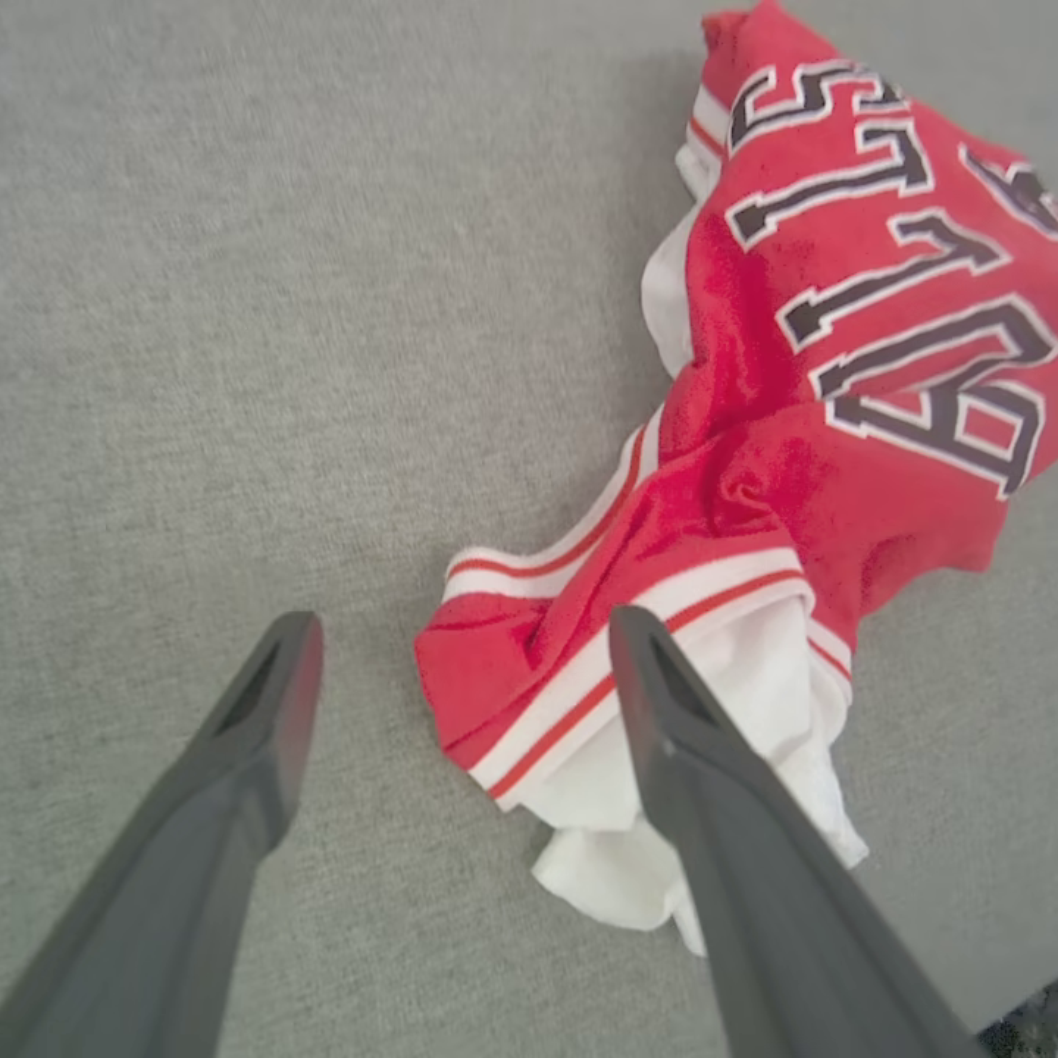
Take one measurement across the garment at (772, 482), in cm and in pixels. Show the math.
Actual span ≈ 25.1 cm
Endpoints: (573, 907), (943, 117)
Apparent span = √((943 - 573)² + (907 - 117)²) = 872 px
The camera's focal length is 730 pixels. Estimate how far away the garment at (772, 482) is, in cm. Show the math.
Distance = focal length × actual span / apparent span = 730 × 25.1 / 872 = 21.0 cm
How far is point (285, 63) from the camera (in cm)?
23.9
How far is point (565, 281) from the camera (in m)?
0.24
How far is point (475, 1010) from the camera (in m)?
0.18
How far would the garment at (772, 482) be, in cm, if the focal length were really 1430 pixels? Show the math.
Distance = focal length × actual span / apparent span = 1430 × 25.1 / 872 = 41.2 cm
